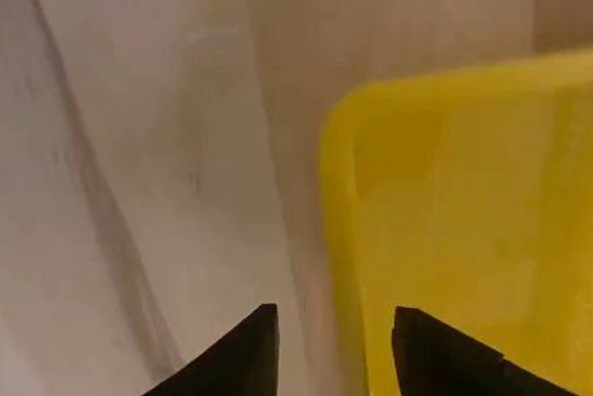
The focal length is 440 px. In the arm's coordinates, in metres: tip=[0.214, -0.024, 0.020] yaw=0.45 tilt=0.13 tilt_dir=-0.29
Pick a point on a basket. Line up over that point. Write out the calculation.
Basket: pixel (528, 176)
Going straight down, the gripper lands at: (328, 274)
Error right in the picture ≈ 0.061 m
Error up in the picture ≈ 0.026 m
Picture right, in the arm's axes = (cos(yaw), sin(yaw)) = (cos(0.45), sin(0.45)) = (0.900, 0.435)
Picture up, in the arm's axes = (-sin(yaw), cos(yaw)) = (-0.435, 0.900)
Move = error right × picture right + error up × picture up = 0.061 × (0.900, 0.435) + 0.026 × (-0.435, 0.900) = (0.044, 0.050) m
Target = tip + move = (0.214, -0.024) + (0.044, 0.050) = (0.258, 0.026) m
Length of the move = √(0.044² + 0.050²) = 0.067 m
Lined up to begin with (within 0.02 m)? 0.067 ≥ 0.02, so no
